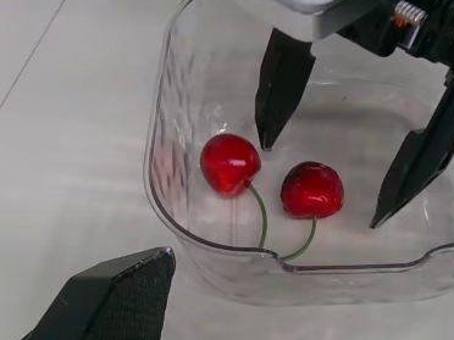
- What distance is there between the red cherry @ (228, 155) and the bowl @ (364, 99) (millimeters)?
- The distance is about 97 mm.
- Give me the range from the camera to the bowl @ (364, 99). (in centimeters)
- The camera is 28.9 cm from the bowl @ (364, 99).
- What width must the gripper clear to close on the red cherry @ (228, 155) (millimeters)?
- Something like 30 mm.
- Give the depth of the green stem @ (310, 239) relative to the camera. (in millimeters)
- 246 mm.
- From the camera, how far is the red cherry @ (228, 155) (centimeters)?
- Around 24.2 cm.
